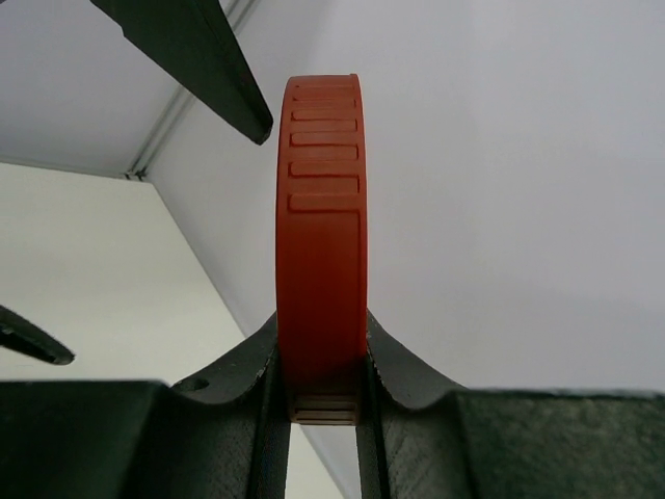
the surface at (284,276) or the surface at (116,72) nearer camera	the surface at (284,276)
the surface at (159,256) or the surface at (497,359) in front	the surface at (497,359)
depth order the surface at (245,368) vs the surface at (79,331) - farther	the surface at (79,331)
the surface at (312,440) observed depth	68.1cm
